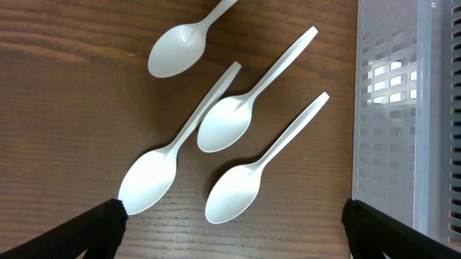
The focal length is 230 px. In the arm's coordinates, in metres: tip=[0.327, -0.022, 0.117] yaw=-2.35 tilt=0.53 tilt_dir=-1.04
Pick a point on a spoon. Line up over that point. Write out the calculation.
Spoon: at (225, 125)
Going straight down, the gripper lands at: (211, 172)
Error right in the picture ≈ 0.012 m
Error up in the picture ≈ 0.044 m
Picture right, in the arm's axes = (cos(yaw), sin(yaw)) = (cos(-2.35), sin(-2.35)) = (-0.703, -0.711)
Picture up, in the arm's axes = (-sin(yaw), cos(yaw)) = (0.711, -0.703)
Move = error right × picture right + error up × picture up = 0.012 × (-0.703, -0.711) + 0.044 × (0.711, -0.703) = (0.023, -0.039) m
Target = tip + move = (0.327, -0.022) + (0.023, -0.039) = (0.350, -0.061) m
Length of the move = √(0.023² + (-0.039)²) = 0.045 m
Already lined up (within 0.02 m)? 0.045 ≥ 0.02, so no
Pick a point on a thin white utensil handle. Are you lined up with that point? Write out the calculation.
Thin white utensil handle: at (298, 124)
Going straight down, the gripper lands at: (211, 172)
Error right in the picture ≈ 0.086 m
Error up in the picture ≈ 0.047 m
Picture right, in the arm's axes = (cos(yaw), sin(yaw)) = (cos(-2.35), sin(-2.35)) = (-0.703, -0.711)
Picture up, in the arm's axes = (-sin(yaw), cos(yaw)) = (0.711, -0.703)
Move = error right × picture right + error up × picture up = 0.086 × (-0.703, -0.711) + 0.047 × (0.711, -0.703) = (-0.027, -0.094) m
Target = tip + move = (0.327, -0.022) + (-0.027, -0.094) = (0.300, -0.116) m
Length of the move = √((-0.027)² + (-0.094)²) = 0.098 m
Lined up (within 0.02 m)? 0.098 ≥ 0.02, so no
